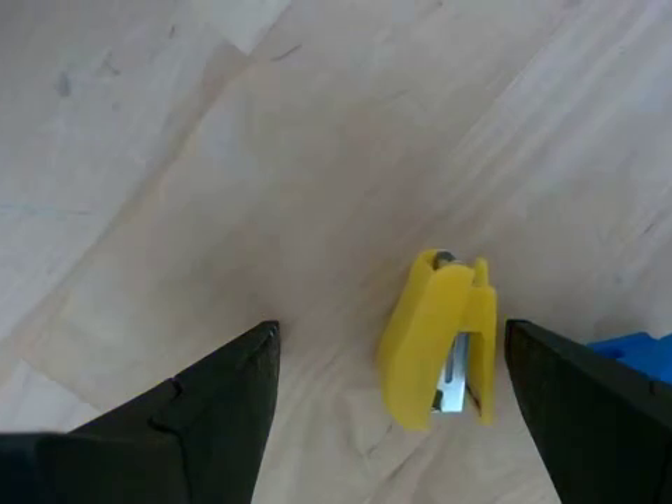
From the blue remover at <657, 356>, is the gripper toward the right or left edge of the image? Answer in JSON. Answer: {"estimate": "left"}
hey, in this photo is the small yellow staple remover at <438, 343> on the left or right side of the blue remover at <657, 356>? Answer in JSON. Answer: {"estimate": "left"}
